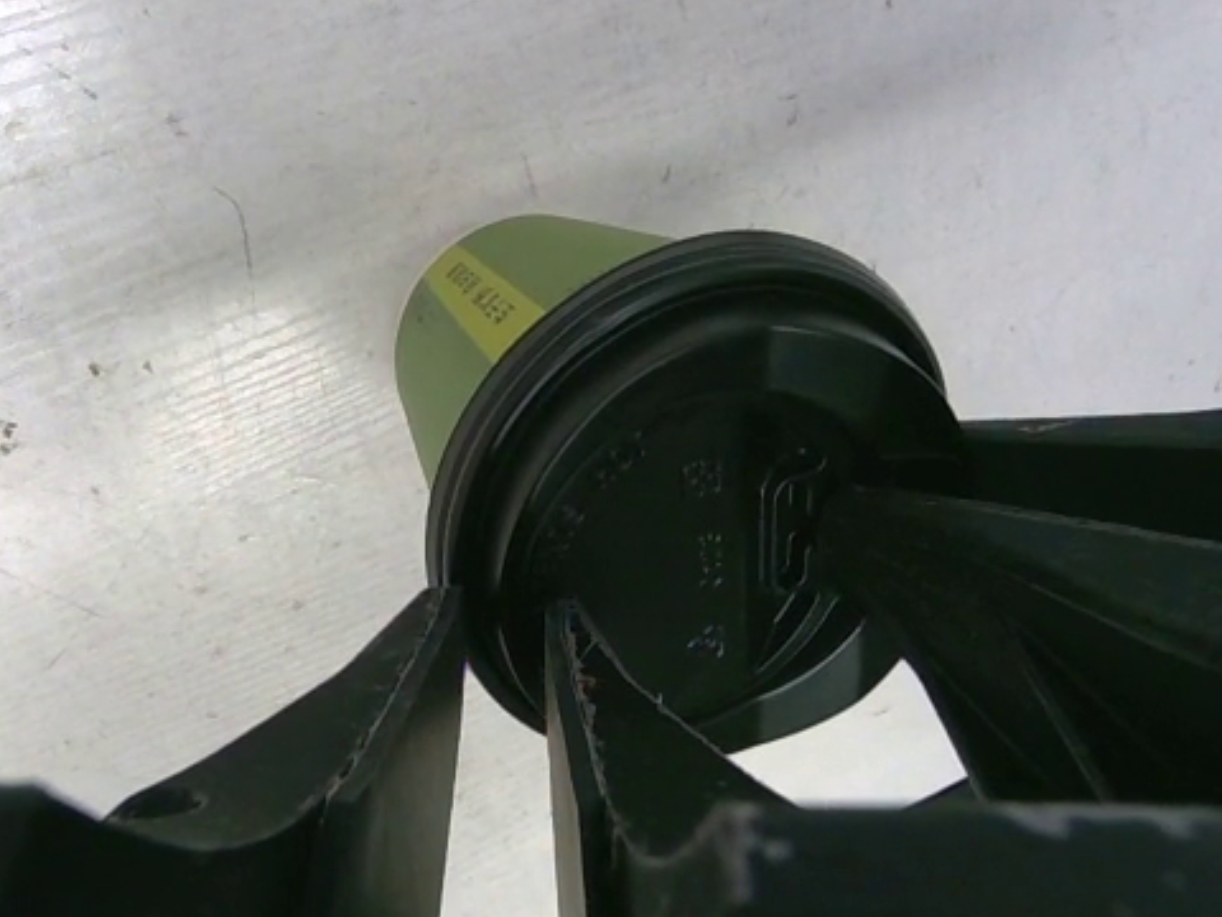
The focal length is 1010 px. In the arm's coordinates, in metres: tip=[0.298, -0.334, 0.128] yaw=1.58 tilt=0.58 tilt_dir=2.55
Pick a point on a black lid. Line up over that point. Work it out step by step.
Black lid: at (645, 462)
Spot straight below the gripper: (501, 615)
Offset right in the image ≈ 0.021 m
Offset up in the image ≈ 0.024 m
Image right, in the arm's axes = (cos(yaw), sin(yaw)) = (cos(1.58), sin(1.58)) = (-0.009, 1.000)
Image up, in the arm's axes = (-sin(yaw), cos(yaw)) = (-1.000, -0.009)
Move = offset right × image right + offset up × image up = 0.021 × (-0.009, 1.000) + 0.024 × (-1.000, -0.009) = (-0.024, 0.021) m
Target = tip + move = (0.298, -0.334) + (-0.024, 0.021) = (0.274, -0.313) m
Distance to move = √((-0.024)² + 0.021²) = 0.032 m
Already lined up (within 0.02 m)? 0.032 ≥ 0.02, so no
